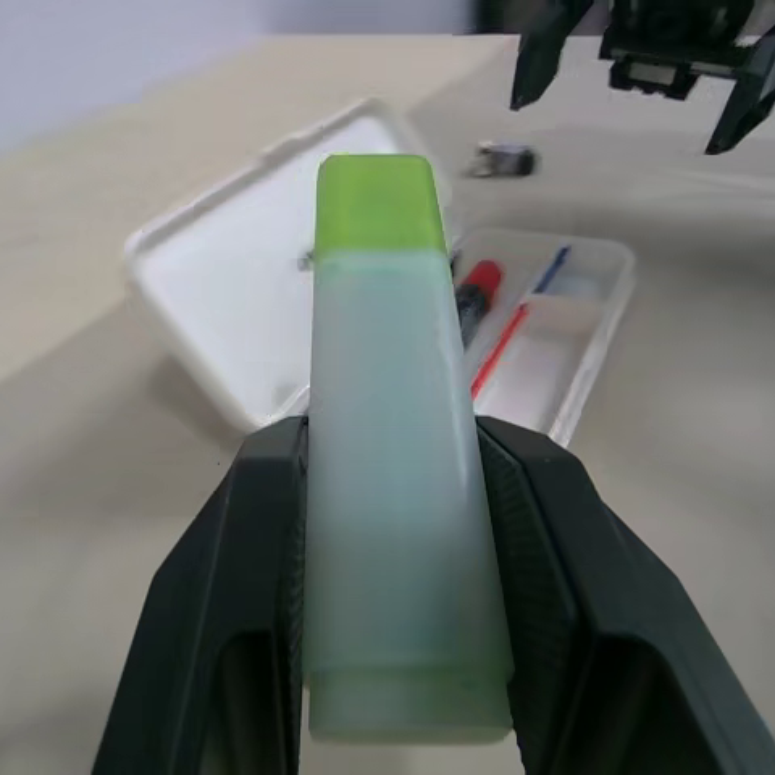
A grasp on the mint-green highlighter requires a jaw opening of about 2.3 cm.
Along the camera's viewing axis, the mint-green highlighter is 8.4 cm out.
